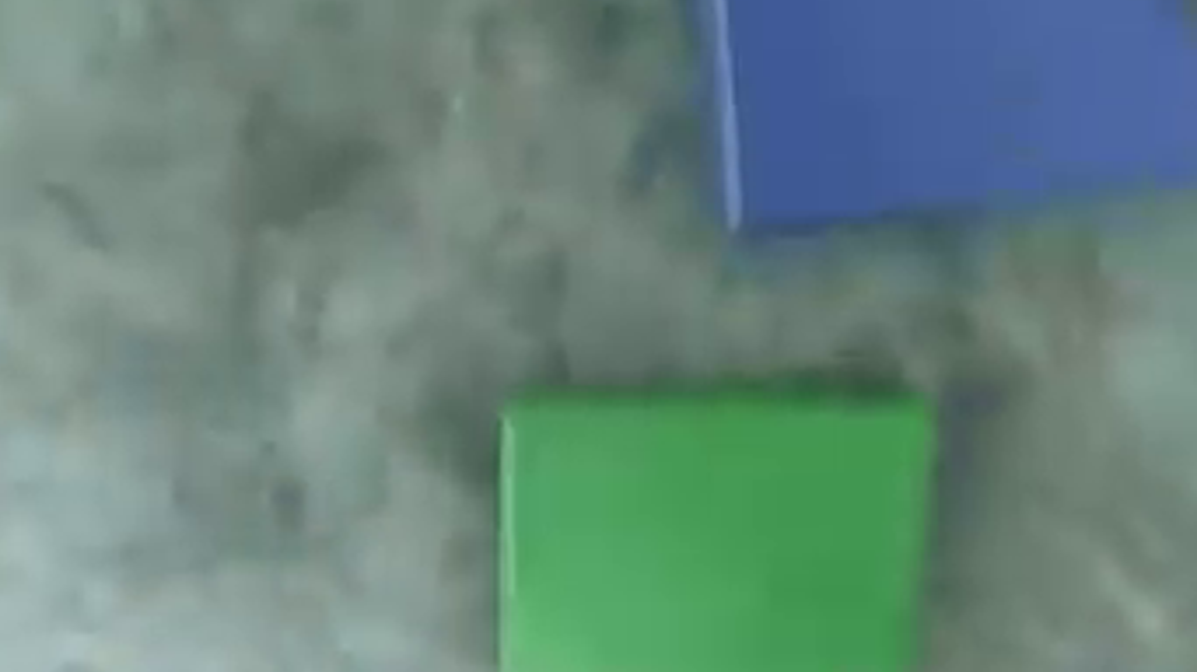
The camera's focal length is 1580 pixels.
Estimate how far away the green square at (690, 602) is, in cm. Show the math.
Physical size ≈ 3.1 cm
Edges: (502, 602), (915, 602)
Size in pixels = 915 - 502 = 413 px
Depth = focal length × physical size / size in pixels = 1580 × 3.1 / 413 = 11.9 cm
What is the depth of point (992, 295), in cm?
11.7
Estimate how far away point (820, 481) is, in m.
0.12
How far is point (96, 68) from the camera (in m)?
0.11
